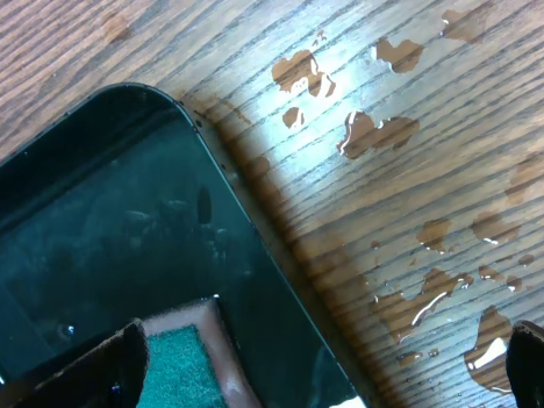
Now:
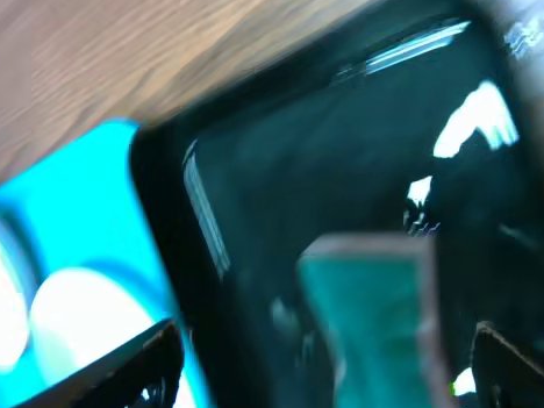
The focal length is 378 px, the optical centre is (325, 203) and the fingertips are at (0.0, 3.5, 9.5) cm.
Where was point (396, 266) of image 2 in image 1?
[184, 340]
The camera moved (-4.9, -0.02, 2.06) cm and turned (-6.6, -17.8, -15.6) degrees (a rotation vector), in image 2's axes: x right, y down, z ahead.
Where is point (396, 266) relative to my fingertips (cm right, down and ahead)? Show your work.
Same point in image 1: (184, 340)
Lens distortion: small
Without the rotation = (184, 340) rotated by (6.6, 17.8, 15.6) degrees = (286, 262)
Shift in x = 286 − 396 = -110 px
Pixels from centre = 286 − 325 = -39 px
Depth = (focal length × move right − pixels from centre × move ahead) ÷ shift = (378 × (-4.9) − (-39) × 2.06) ÷ (-110) = (-1852.2 − (-80.34)) ÷ (-110) = -1771.86 ÷ (-110) = 16.1 cm
Right of the camera = (x − centre x) × depth ÷ focal length = (396 − 325) × 16.1 ÷ 378 = 3.0 cm
Down from the camera = (y − centre y) × depth ÷ focal length = (266 − 203) × 16.1 ÷ 378 = 2.7 cm
From the fingertips = (right, down, depth) − fingertips = (3.0, 2.7, 16.1) − (0.0, 3.5, 9.5) = (3.0, -0.8, 6.6) cm
Between the fingers? no
